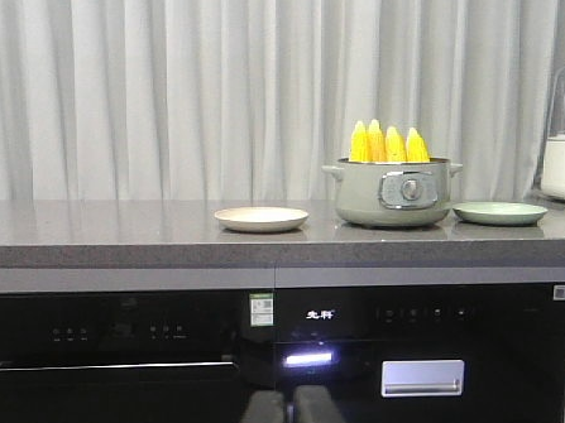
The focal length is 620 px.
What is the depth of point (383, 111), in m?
1.725
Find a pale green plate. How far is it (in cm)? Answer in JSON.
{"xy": [499, 212], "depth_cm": 128.2}
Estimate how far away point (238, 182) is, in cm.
172.5
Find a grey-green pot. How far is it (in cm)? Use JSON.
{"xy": [389, 192], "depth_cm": 121.0}
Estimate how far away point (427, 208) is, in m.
1.229
